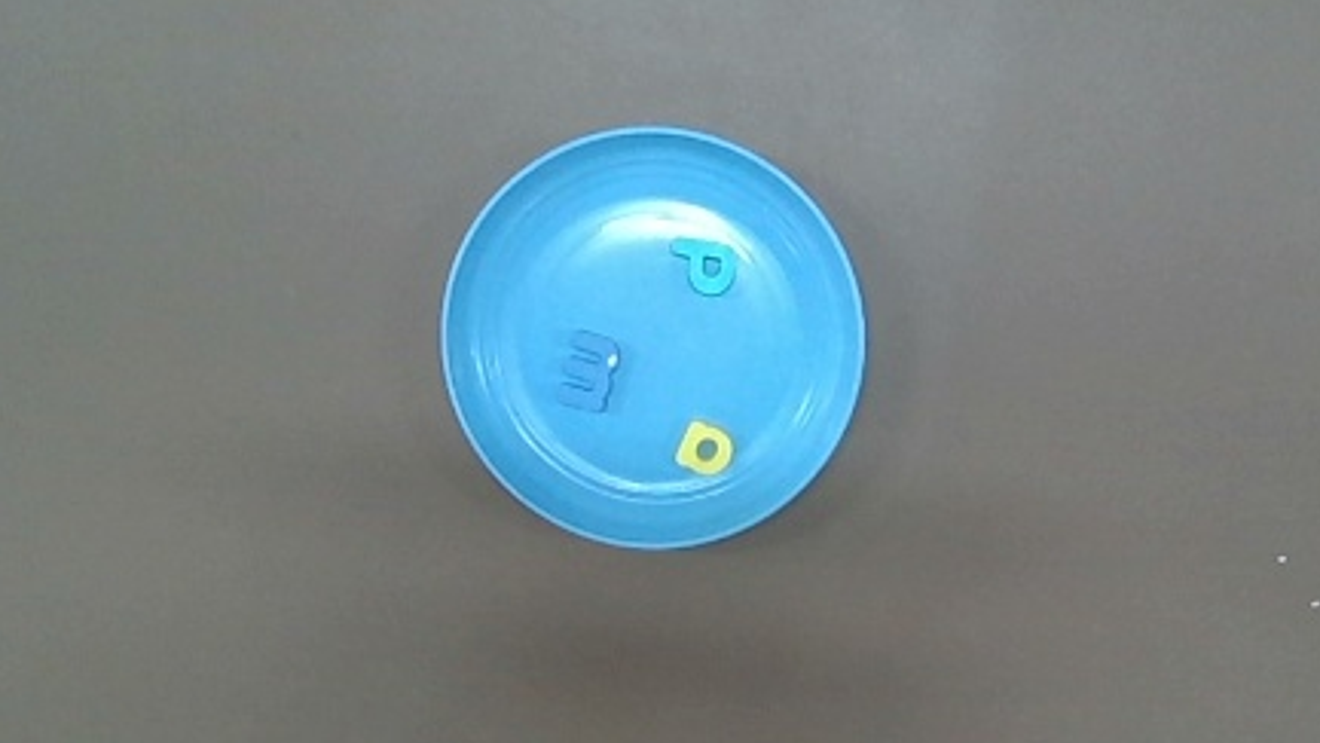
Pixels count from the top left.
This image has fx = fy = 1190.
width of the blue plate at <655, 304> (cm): 19.6
